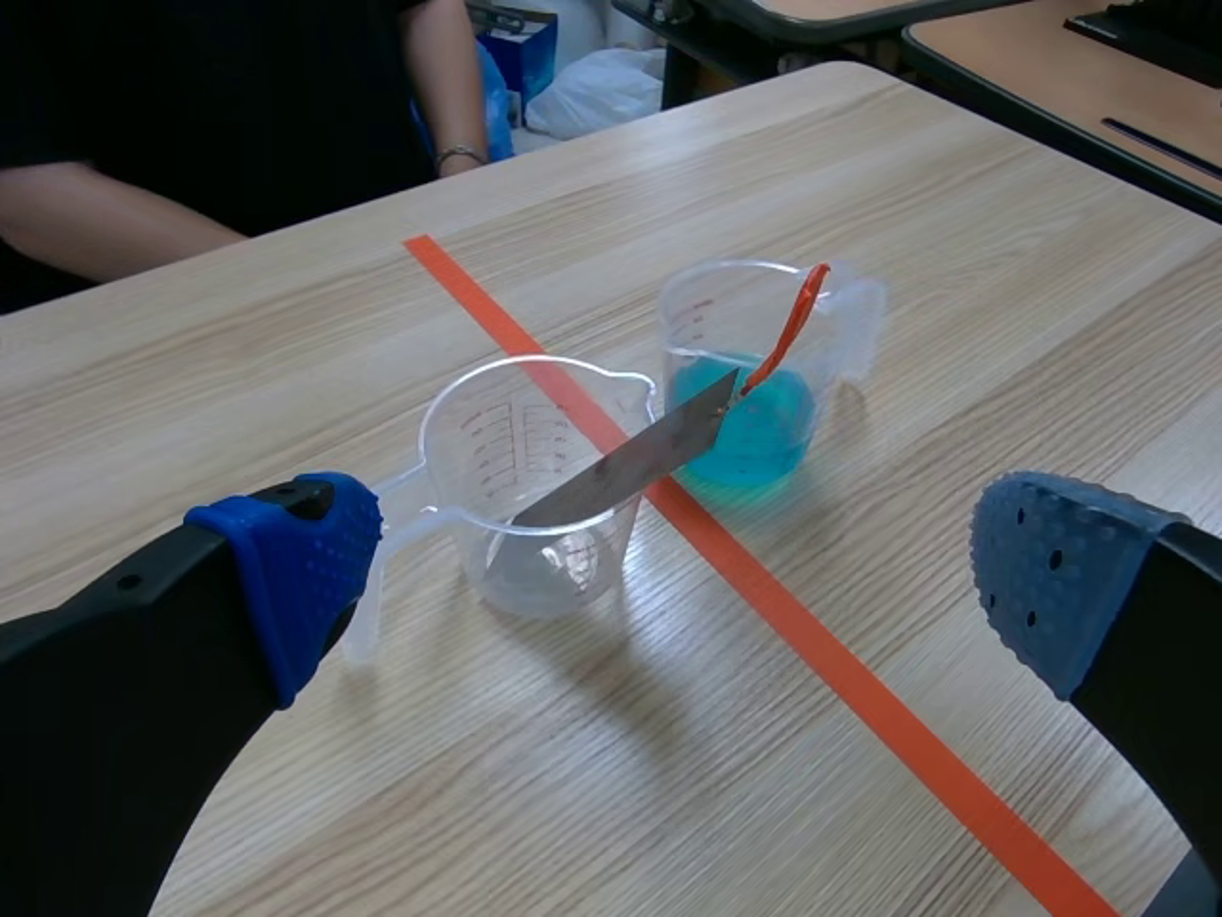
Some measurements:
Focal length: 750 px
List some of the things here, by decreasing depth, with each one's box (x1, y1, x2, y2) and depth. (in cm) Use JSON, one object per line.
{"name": "blue box", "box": [477, 8, 558, 122], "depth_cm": 197.9}
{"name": "white plastic bag", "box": [525, 48, 664, 139], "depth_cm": 196.6}
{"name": "clear plastic measuring cup", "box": [659, 260, 886, 485], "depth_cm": 39.7}
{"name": "clear plastic measuring cup", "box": [344, 355, 655, 661], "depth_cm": 34.6}
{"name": "orange tape strip", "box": [405, 237, 1117, 917], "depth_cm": 29.1}

